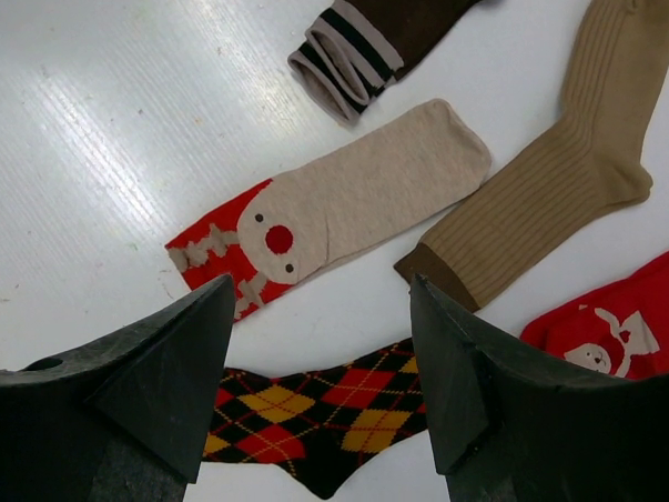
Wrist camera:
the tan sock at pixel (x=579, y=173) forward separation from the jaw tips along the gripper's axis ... 6.9 inches
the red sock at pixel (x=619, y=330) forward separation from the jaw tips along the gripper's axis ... 3.3 inches
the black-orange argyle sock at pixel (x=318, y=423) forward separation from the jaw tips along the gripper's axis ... 0.9 inches
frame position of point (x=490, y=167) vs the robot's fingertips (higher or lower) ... higher
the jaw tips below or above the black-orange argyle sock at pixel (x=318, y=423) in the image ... above
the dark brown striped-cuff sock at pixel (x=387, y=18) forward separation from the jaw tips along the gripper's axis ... 10.0 inches
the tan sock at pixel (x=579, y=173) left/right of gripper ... right
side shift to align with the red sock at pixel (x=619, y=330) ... right 9.2 inches
